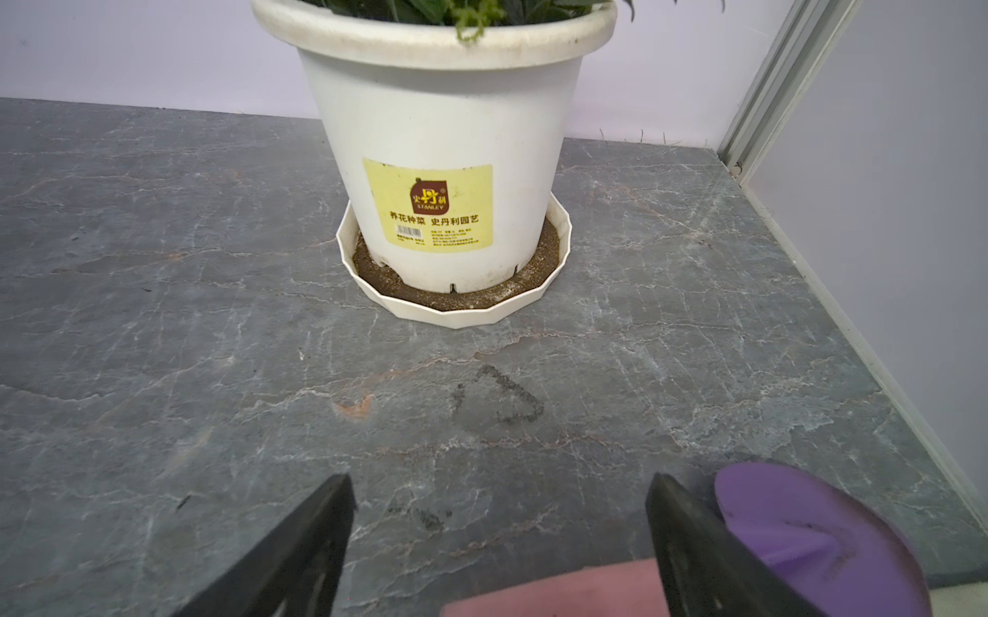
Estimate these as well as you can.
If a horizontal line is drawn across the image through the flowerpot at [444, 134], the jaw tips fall below it.
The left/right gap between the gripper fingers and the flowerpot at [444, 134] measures 23 millimeters to the left.
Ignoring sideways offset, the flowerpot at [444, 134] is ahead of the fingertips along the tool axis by 92 millimeters.
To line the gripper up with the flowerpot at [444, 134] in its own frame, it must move 81 millimeters up.
